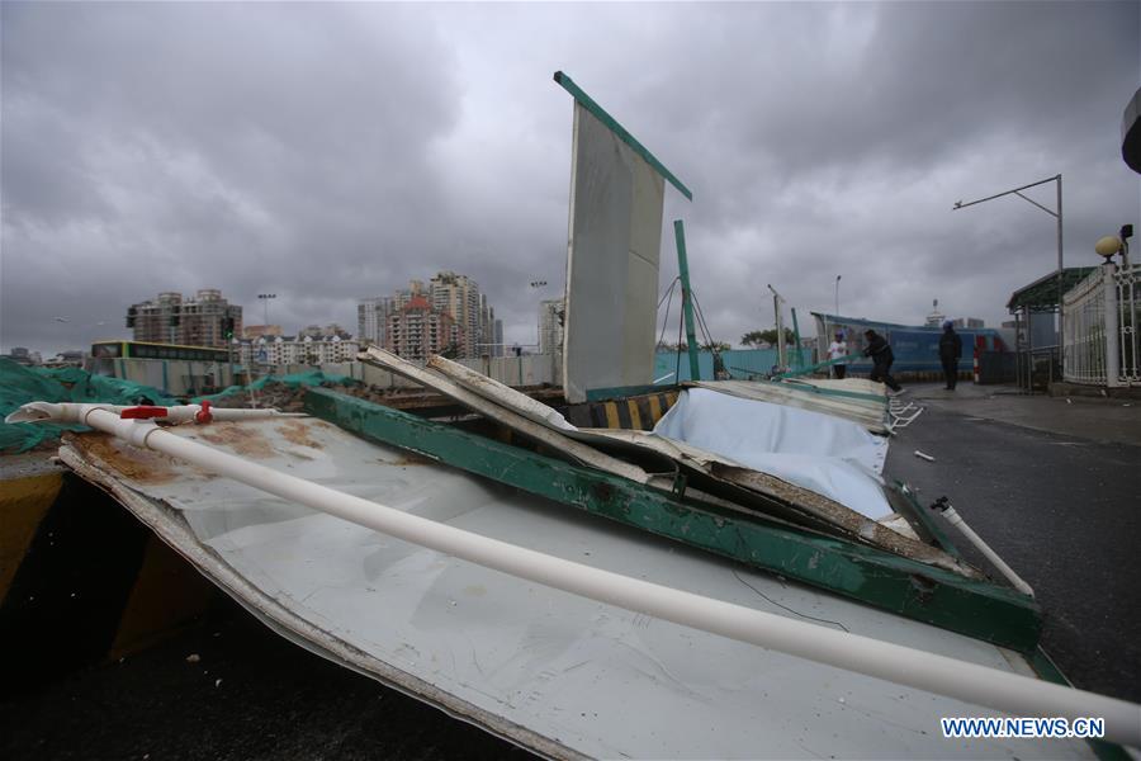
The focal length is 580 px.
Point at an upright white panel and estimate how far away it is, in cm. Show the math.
Pixel: (611, 261)
Edges: (609, 127), (609, 386)
Size in the image = 386 − 127 = 259 px
Physical size ≈ 212.0 cm
Distance from the camera = focal length × physical size / size in the image = 580 × 212.0 / 259 = 474.7 cm
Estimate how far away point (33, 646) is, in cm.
212.6
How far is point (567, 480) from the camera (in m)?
2.544
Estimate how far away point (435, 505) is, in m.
2.621
